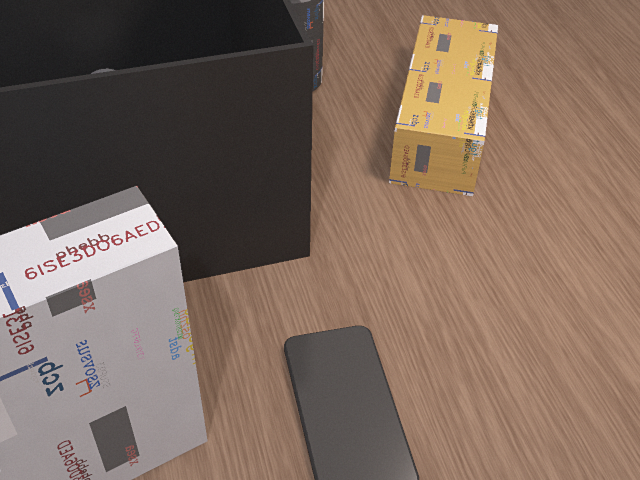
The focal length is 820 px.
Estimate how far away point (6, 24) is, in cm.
81.5
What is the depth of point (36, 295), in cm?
43.0
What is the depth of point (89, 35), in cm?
85.0
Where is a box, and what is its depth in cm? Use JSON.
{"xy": [445, 106], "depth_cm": 78.1}
